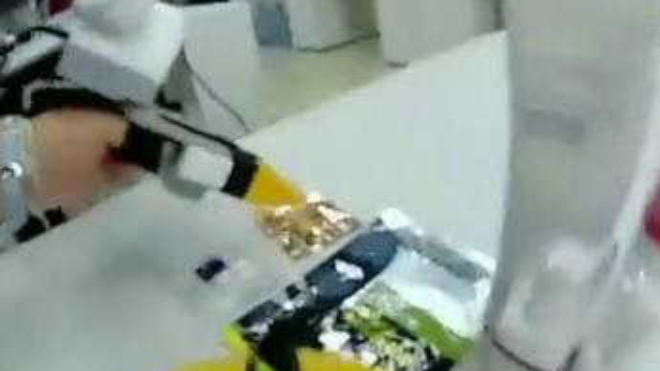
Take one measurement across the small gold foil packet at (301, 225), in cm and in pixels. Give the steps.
True span ≈ 6.2 cm
Edge pixels: (272, 237), (344, 210)
Apparent span = √((344 − 272)² + (237 − 210)²) = 77 px
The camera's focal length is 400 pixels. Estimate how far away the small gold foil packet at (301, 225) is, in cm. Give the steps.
Distance from the camera = focal length × true span ÷ apparent span = 400 × 6.2 ÷ 77 = 32.2 cm
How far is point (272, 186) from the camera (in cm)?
26.0
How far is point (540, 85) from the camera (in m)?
0.105
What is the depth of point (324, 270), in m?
0.263
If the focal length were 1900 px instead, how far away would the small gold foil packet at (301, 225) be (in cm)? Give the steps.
Distance from the camera = focal length × true span ÷ apparent span = 1900 × 6.2 ÷ 77 = 153.0 cm
